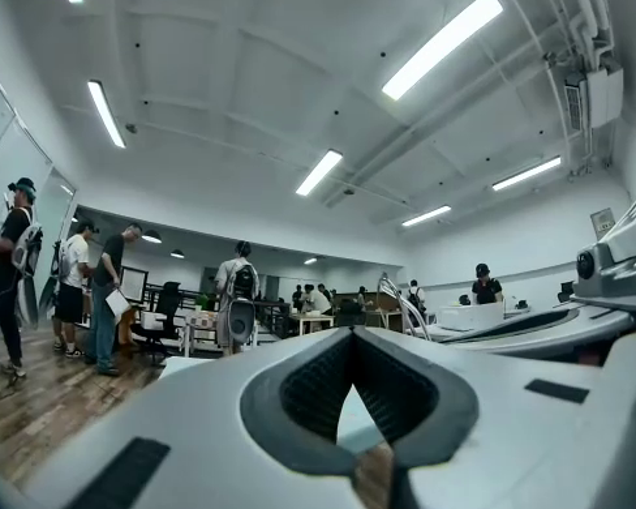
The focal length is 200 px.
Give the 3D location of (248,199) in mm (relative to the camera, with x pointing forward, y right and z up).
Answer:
(3831, -1431, 1096)

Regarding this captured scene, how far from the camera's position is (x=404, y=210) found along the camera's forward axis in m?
4.386

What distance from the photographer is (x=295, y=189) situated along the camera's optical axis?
428.4cm

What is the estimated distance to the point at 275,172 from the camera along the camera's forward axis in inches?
152.02

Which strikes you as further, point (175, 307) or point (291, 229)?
point (291, 229)

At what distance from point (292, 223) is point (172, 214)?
7.666 ft

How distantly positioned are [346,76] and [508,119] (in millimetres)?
2393

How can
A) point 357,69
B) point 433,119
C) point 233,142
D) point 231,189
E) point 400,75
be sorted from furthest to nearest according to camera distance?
1. point 231,189
2. point 233,142
3. point 433,119
4. point 357,69
5. point 400,75

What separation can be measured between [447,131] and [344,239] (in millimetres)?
3167

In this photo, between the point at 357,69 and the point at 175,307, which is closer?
the point at 357,69

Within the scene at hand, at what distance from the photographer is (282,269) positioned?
20.740 feet

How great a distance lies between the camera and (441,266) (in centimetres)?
443.0

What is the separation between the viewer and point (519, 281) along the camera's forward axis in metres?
2.806

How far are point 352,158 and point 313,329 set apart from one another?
4096 mm

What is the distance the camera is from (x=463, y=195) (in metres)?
3.310

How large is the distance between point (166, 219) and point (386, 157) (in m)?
4.009

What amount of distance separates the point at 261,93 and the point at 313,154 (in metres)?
1.365

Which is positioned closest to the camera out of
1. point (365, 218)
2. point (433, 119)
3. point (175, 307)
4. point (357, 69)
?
point (357, 69)

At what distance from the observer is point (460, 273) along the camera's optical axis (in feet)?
12.974

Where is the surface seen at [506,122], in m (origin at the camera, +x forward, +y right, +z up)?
(1.641, 2.640, 1.853)

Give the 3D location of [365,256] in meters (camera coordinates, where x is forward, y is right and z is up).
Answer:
(4.880, 1.202, -0.060)

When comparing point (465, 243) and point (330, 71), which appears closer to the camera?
point (330, 71)

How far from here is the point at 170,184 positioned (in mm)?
3196
